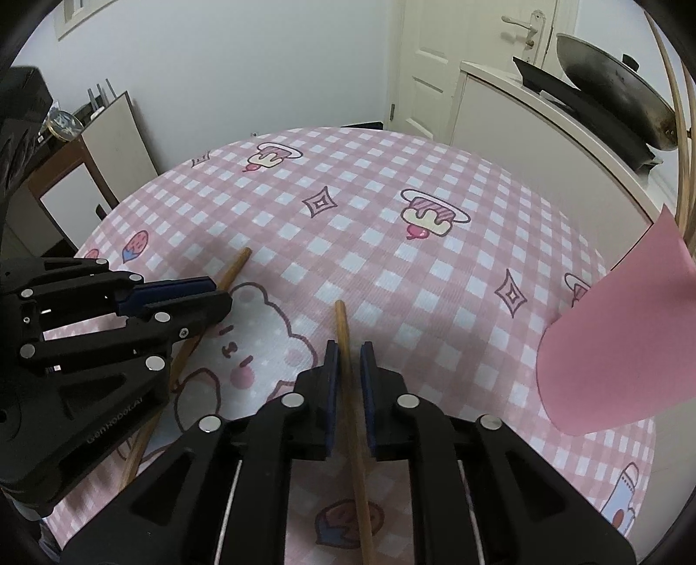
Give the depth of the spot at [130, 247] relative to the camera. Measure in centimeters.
Looks like 16.3 centimeters.
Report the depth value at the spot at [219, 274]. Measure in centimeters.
About 15.1 centimeters.
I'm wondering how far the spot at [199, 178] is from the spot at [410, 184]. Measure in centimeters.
18.5 centimeters
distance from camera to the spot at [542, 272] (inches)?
6.1 inches.
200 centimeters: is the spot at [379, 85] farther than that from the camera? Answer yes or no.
No.
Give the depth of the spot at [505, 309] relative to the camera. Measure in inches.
5.5 inches.
